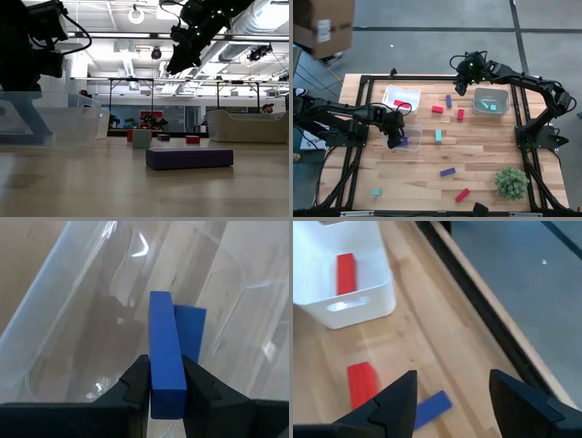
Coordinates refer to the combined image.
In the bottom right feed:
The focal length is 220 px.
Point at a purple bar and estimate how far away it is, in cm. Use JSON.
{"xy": [432, 408], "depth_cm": 28.8}
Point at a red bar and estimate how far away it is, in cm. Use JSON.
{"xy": [362, 385], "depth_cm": 28.6}
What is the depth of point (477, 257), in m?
1.624
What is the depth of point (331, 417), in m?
0.297
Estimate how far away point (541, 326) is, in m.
1.368
